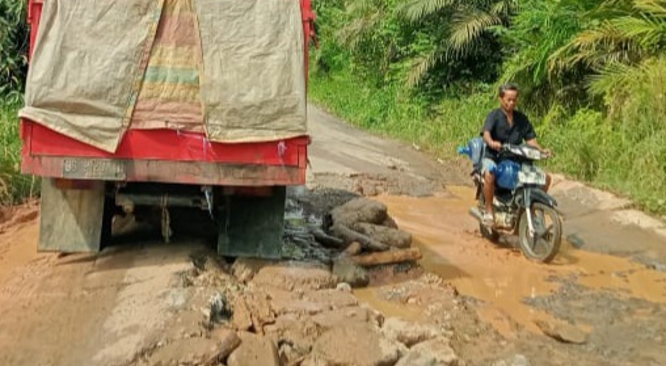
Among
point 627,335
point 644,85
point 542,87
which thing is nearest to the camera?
point 627,335

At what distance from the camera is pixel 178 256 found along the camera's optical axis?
20.8ft

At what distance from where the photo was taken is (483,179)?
27.0 feet

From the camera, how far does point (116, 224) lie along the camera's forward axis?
25.4 ft

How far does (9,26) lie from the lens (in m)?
9.73

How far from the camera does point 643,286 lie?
7.15 m

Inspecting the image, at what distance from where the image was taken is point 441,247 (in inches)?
327

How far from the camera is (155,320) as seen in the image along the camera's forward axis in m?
4.83

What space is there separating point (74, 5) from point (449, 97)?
13.1m

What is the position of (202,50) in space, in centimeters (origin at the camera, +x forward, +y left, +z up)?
(594, 92, 94)

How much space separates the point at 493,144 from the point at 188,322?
399 cm

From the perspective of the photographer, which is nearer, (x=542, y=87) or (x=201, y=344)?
(x=201, y=344)

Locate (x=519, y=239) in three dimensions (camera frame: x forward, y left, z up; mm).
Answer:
(8121, -1768, -534)

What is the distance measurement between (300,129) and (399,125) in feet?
42.5

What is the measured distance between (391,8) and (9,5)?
12.2 m

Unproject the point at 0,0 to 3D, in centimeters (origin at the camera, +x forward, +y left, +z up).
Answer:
(956, 382, 209)

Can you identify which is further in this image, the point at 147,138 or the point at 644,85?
the point at 644,85

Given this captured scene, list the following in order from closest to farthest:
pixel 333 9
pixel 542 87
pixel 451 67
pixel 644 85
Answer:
pixel 644 85 < pixel 542 87 < pixel 451 67 < pixel 333 9

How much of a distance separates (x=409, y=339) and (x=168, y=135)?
220 cm

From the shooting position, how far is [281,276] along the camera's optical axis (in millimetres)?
6159

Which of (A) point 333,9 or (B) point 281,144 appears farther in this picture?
(A) point 333,9

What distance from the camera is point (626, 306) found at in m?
6.50

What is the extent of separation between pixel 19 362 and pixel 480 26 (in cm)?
1367
